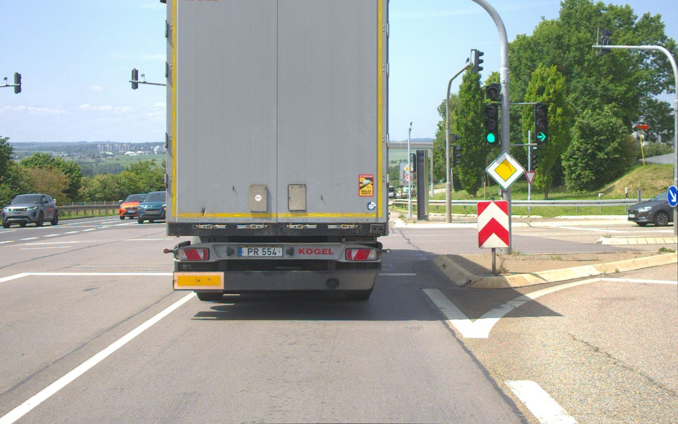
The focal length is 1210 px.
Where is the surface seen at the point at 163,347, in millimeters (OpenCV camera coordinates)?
(-1653, 1328, 11543)

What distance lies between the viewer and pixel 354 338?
12975mm

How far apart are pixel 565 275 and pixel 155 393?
487 inches

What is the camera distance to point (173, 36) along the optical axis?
42.5ft

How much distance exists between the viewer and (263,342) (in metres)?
12.0

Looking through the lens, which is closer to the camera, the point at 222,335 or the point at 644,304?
the point at 222,335

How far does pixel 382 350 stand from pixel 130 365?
240 centimetres

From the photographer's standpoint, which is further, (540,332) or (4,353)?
(540,332)

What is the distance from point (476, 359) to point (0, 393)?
13.9 ft

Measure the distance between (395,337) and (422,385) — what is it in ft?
11.3

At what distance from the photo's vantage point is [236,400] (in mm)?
8852

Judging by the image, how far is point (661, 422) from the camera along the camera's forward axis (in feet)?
26.4

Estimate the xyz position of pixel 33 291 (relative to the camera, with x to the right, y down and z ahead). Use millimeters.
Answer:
(-4486, 1232, 17886)

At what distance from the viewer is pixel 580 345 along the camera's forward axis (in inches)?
476

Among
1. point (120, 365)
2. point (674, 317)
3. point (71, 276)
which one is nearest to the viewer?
point (120, 365)

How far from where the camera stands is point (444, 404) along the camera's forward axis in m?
8.63

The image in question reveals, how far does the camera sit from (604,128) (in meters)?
73.7

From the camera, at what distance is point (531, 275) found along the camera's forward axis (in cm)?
1952

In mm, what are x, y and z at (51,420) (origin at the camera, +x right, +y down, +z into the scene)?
(-1899, 1404, 8054)

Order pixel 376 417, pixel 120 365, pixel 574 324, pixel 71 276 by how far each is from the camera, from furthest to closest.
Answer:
pixel 71 276, pixel 574 324, pixel 120 365, pixel 376 417

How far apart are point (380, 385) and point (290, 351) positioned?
6.94 feet

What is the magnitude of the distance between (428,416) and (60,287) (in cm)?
1169

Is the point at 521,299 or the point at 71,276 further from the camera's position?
the point at 71,276
